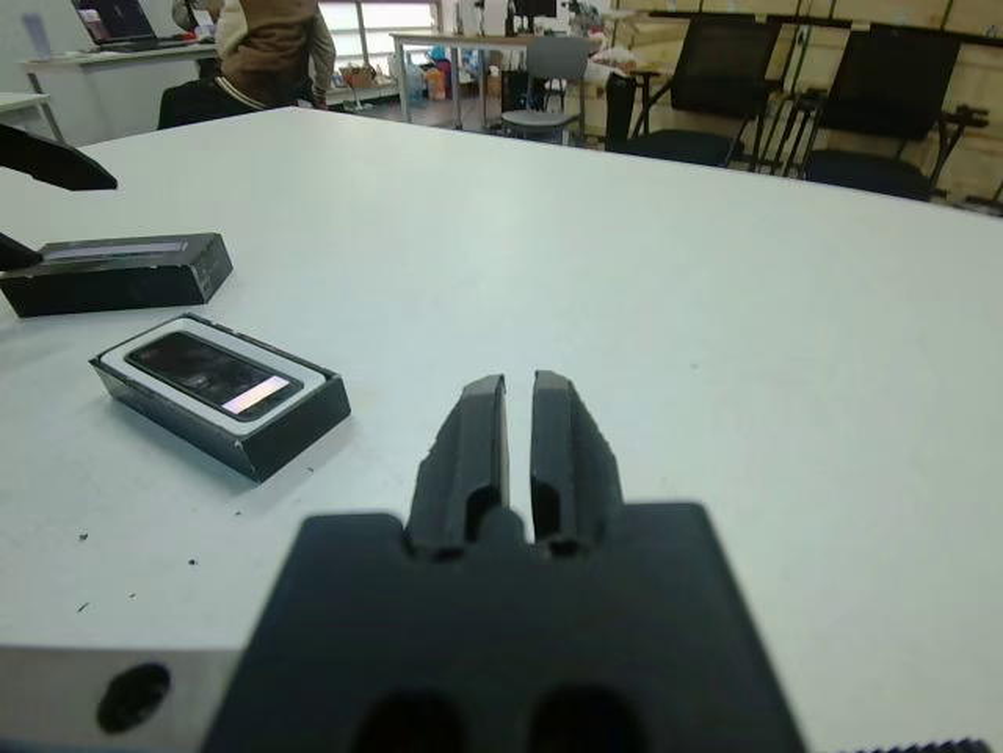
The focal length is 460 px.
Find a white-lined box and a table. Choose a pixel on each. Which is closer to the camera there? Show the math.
White-lined box: pixel (292, 432), depth ≈ 18.8 cm
Table: pixel (753, 284), depth ≈ 35.3 cm
Compare the depths: 18.8 < 35.3
Answer: white-lined box
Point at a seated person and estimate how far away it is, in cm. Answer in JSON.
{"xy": [276, 41], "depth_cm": 185.0}
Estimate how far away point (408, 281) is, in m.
0.330
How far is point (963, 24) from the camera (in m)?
2.085
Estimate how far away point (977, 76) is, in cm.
214.5
